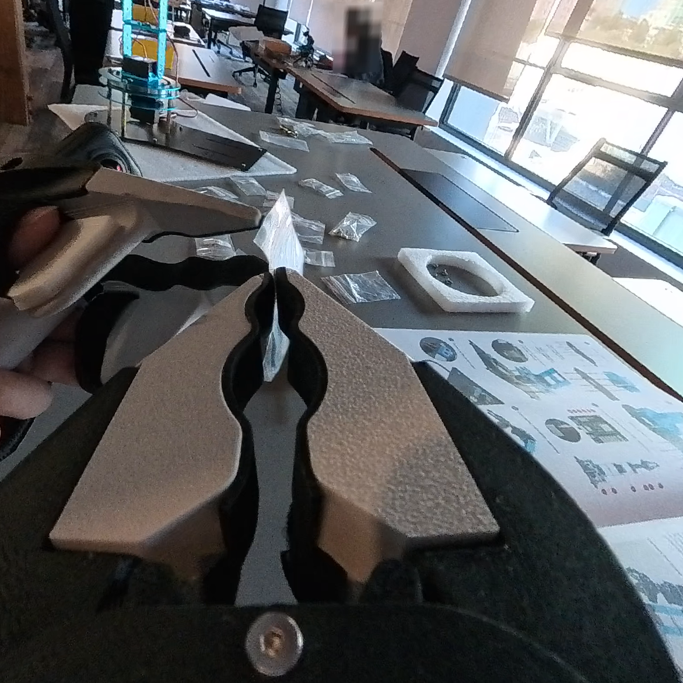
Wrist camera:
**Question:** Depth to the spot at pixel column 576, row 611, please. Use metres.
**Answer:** It's roughly 0.063 metres from the lens.

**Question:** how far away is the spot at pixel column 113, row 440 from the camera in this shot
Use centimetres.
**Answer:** Somewhere near 7.6 centimetres.

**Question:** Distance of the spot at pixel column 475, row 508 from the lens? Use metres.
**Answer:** Depth: 0.073 metres.

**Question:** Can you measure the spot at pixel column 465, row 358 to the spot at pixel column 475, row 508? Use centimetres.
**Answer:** Roughly 38.8 centimetres.

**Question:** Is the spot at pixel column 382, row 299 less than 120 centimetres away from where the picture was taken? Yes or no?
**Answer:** Yes

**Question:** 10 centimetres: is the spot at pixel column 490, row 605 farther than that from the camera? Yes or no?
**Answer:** No

